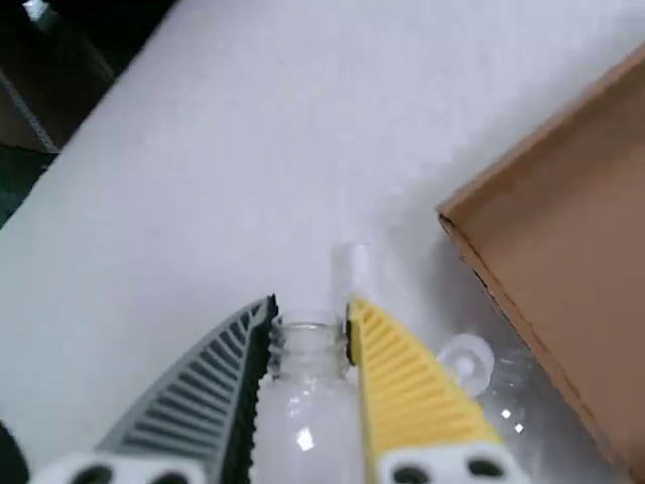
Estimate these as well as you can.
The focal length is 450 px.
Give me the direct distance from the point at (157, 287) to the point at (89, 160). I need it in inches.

Around 4.3 inches.

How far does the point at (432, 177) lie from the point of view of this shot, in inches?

Around 9.2 inches.

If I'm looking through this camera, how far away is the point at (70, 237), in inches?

Around 13.2 inches.

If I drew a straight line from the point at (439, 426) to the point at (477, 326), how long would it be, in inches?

Around 5.9 inches.

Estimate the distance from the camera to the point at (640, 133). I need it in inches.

Around 7.7 inches.

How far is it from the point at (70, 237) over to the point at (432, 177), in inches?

Around 10.4 inches.

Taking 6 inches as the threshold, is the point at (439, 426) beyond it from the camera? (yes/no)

No.

